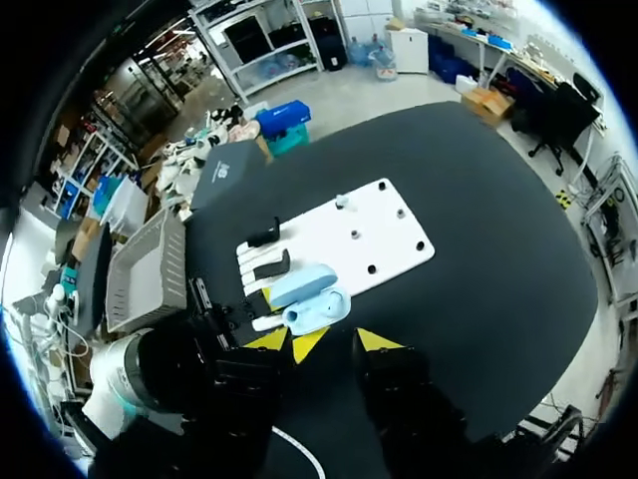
The open case at (310, 297) is how far from the camera?
Options: 0.14 meters | 0.10 meters
-> 0.14 meters
What's the z-distance of the surface at (173, 126) from the camera?
Options: 0.43 meters | 0.82 meters | 3.00 meters | 1.57 meters
-> 3.00 meters
Q: distance between the surface at (460, 115) and the surface at (154, 277)?
Options: 1.64 meters | 0.91 meters
-> 0.91 meters
